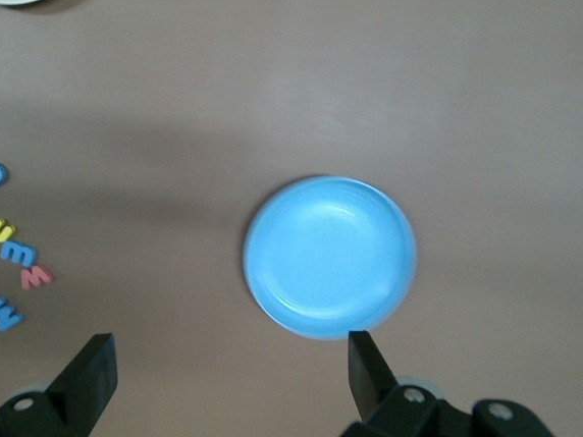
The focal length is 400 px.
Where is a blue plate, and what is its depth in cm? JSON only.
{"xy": [330, 246], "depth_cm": 47.6}
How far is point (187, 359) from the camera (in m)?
0.500
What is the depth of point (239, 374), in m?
0.506
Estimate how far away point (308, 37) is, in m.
0.435
